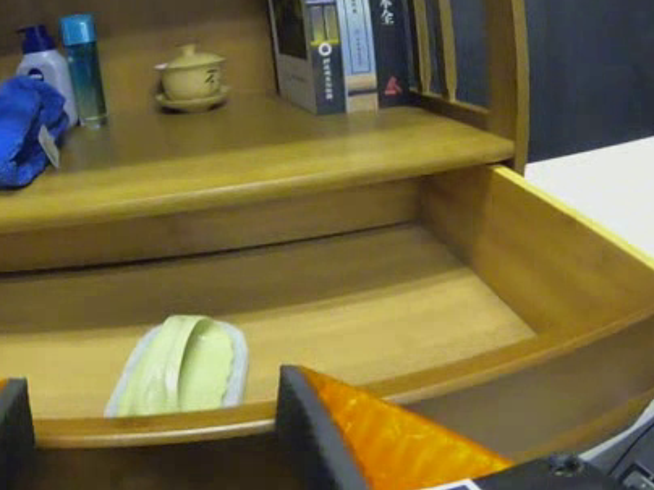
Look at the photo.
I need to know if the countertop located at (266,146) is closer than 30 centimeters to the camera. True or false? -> False
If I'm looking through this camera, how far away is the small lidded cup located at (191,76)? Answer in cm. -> 55.5 centimeters
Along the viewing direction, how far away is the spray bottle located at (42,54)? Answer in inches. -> 19.5 inches
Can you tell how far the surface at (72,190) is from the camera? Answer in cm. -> 35.5 centimeters
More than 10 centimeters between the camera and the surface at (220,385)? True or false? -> True
